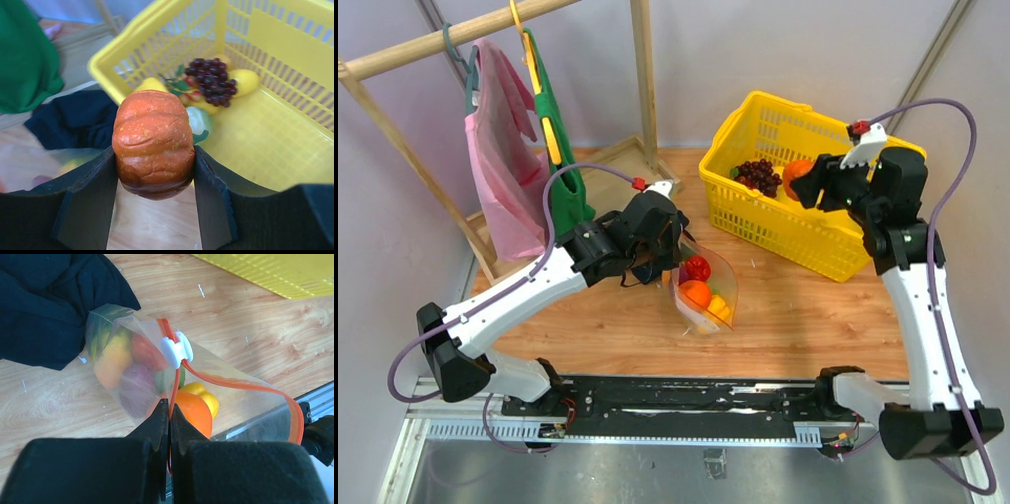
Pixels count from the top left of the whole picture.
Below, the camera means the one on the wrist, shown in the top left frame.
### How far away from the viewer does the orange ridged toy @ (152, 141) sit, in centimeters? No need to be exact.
11 cm

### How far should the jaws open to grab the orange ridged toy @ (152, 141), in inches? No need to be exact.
2 in

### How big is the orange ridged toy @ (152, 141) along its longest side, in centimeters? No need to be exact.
7 cm

